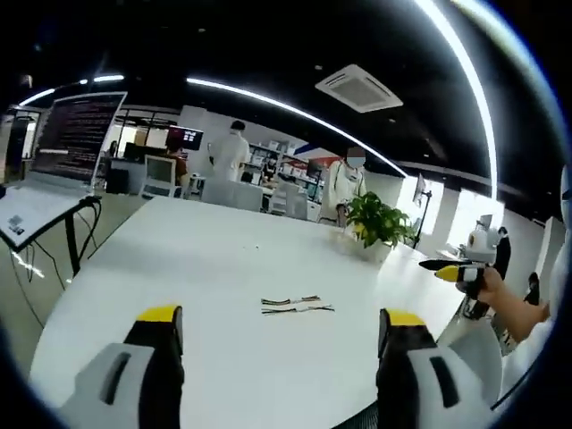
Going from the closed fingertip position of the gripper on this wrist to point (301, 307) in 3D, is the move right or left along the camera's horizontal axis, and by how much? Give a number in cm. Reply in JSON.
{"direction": "right", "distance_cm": 4.4}

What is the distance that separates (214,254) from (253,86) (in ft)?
12.84

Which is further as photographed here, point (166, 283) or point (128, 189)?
point (128, 189)

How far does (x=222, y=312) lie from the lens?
313 mm

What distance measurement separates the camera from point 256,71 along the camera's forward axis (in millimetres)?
2514

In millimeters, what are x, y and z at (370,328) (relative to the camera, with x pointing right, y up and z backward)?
(203, -246, -356)

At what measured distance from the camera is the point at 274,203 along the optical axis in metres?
2.97

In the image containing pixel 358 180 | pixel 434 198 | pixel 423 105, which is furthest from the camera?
pixel 434 198

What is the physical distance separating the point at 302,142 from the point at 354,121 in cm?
234.7

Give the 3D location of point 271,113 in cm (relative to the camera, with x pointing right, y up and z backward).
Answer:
(-35.7, 323.3, -486.2)

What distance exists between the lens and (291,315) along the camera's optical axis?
0.36 m

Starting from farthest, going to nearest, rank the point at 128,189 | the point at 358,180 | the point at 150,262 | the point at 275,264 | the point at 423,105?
the point at 128,189, the point at 423,105, the point at 358,180, the point at 275,264, the point at 150,262

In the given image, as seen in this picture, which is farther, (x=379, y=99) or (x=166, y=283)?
(x=379, y=99)

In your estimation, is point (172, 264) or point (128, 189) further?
point (128, 189)

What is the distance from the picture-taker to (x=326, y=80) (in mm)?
2093

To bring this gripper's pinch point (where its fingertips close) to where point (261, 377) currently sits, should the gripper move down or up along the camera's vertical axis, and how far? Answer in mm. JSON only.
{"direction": "down", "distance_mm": 167}

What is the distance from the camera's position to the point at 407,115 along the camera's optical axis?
8.147ft

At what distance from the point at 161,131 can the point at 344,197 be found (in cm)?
566.5

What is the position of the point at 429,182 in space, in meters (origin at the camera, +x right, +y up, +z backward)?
(4.676, 1.293, -4.595)

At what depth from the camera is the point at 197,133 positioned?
9.102 ft

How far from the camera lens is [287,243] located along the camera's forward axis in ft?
2.66

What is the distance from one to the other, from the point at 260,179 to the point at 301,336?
459.8 centimetres

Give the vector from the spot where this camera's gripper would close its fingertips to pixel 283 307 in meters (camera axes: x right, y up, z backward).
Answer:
(0.003, -0.132, -0.258)

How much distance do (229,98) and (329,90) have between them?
3131 mm

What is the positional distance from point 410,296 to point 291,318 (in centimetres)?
51.6

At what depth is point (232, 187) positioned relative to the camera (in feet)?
4.35

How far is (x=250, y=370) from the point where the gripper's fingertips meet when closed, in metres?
0.18
